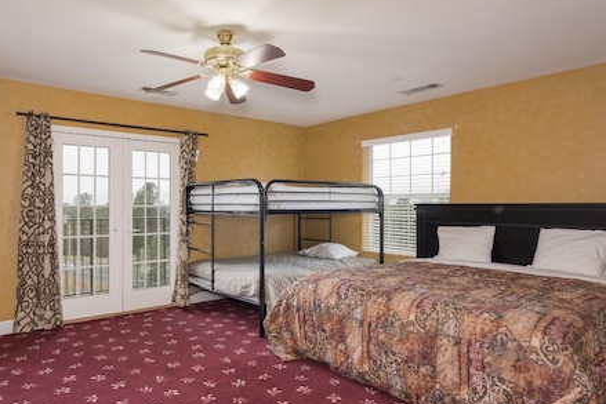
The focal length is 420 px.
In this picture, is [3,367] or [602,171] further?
[602,171]

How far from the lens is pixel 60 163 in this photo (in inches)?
158

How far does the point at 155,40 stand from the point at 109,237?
7.57 ft

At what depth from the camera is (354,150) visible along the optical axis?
18.7 feet

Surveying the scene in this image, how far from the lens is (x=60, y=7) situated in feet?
8.00

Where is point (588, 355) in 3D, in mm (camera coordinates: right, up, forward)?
(1387, -759, 2234)

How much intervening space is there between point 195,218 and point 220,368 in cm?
243

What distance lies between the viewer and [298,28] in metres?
2.91

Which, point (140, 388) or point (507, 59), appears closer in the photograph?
point (140, 388)

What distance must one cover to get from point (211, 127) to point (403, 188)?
2461 mm

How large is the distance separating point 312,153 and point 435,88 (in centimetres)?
222

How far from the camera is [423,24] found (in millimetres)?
2929

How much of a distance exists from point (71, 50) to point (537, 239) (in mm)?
4260

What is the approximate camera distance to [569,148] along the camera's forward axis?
4019 mm

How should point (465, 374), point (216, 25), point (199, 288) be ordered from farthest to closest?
point (199, 288)
point (216, 25)
point (465, 374)

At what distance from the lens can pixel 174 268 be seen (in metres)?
4.85

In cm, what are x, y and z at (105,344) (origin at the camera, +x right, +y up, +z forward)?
(-173, -124, 345)

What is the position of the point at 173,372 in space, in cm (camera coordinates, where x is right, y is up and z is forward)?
(-94, -124, 291)

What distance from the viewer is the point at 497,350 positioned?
2.24 metres

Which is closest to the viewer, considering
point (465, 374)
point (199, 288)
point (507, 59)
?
point (465, 374)

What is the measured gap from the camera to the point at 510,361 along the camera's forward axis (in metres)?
2.20

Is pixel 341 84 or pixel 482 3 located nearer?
pixel 482 3

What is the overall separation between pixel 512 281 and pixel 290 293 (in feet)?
5.26
